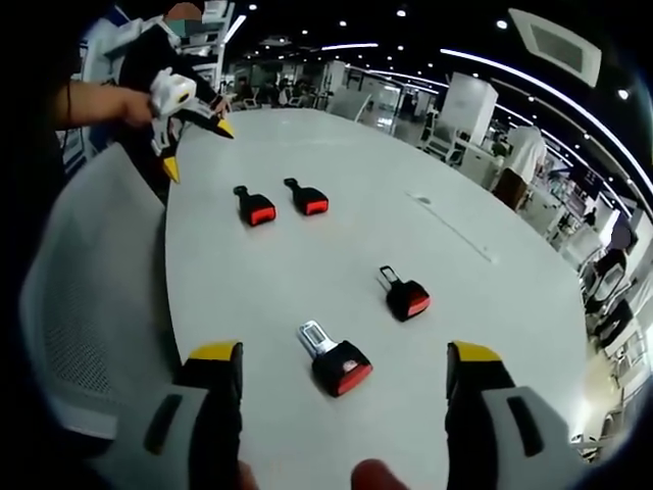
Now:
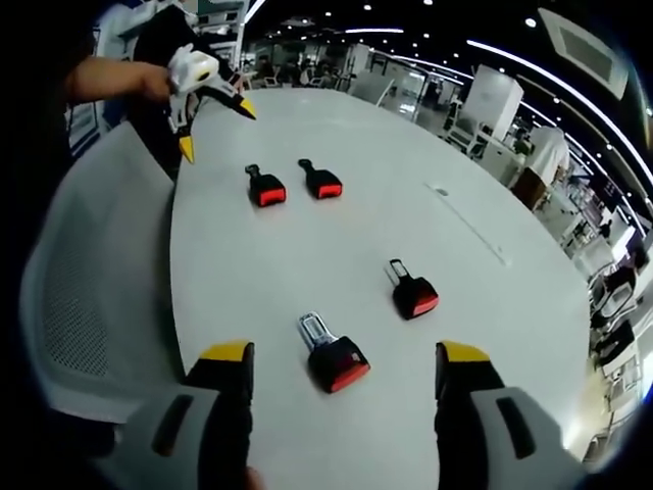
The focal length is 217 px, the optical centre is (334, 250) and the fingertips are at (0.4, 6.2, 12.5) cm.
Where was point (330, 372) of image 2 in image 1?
[334, 376]
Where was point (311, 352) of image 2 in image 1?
[314, 359]
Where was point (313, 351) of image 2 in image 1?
[316, 358]
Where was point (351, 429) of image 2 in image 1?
[360, 429]
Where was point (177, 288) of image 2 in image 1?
[175, 308]
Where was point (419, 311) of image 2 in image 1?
[413, 312]
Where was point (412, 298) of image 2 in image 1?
[405, 301]
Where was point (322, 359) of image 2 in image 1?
[326, 365]
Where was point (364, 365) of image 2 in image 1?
[367, 367]
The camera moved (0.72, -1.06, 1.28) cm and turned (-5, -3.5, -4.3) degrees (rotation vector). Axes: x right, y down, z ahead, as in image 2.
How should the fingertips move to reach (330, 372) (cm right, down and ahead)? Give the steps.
In image 1: (334, 376)
Lens distortion: large, but it mostly cancels out here
Without the rotation = (334, 376) rotated by (5, 3.5, 4.3) degrees = (339, 352)
Disparity in y = 352 - 372 = -20 px
Pixels from centre = 352 - 250 = 102 px
Depth = (focal length · move down - pixels from centre · move ahead) / disparity = (217 · (-1.06) - 102 · 1.28) / (-20) = (-230.02 - 130.56) / (-20) = -360.58 / (-20) = 18.0 cm
Right of the camera ≈ -0.4 cm
Down from the camera ≈ 11.3 cm
From the fingertips = (right, down, depth) - fingertips = (-0.4, 11.3, 18.0) - (0.4, 6.2, 12.5) = (-0.8, 5.1, 5.5) cm
Between the fingers? no
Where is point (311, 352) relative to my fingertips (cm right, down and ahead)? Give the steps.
In image 1: (314, 359)
Lens distortion: small
Without the rotation = (314, 359) rotated by (5, 3.5, 4.3) degrees = (321, 335)
Disparity in y = 335 - 352 = -17 px
Pixels from centre = 335 - 250 = 85 px
Depth = (focal length · move down - pixels from centre · move ahead) / disparity = (217 · (-1.06) - 85 · 1.28) / (-17) = (-230.02 - 108.8) / (-17) = -338.82 / (-17) = 19.9 cm
Right of the camera ≈ -2.3 cm
Down from the camera ≈ 10.2 cm
From the fingertips = (right, down, depth) - fingertips = (-2.3, 10.2, 19.9) - (0.4, 6.2, 12.5) = (-2.7, 4.0, 7.4) cm
Between the fingers? no
